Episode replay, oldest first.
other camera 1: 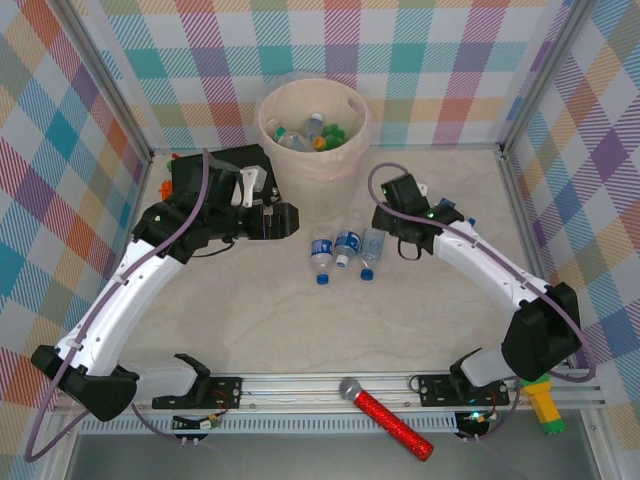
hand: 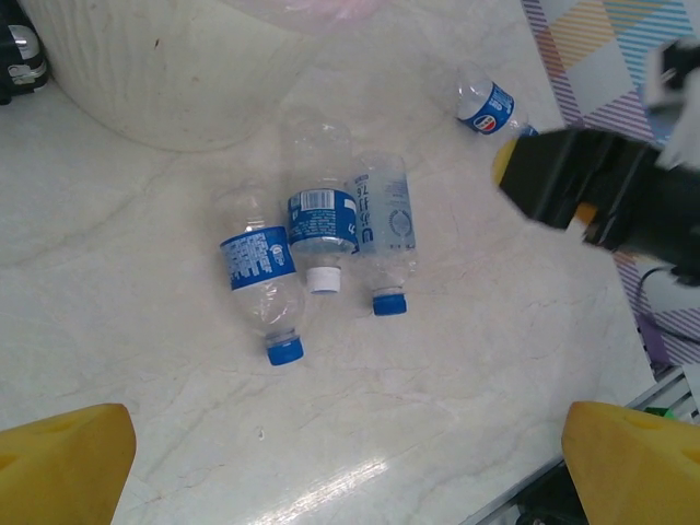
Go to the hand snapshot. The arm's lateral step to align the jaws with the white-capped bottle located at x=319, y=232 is 2.1 centimeters left.
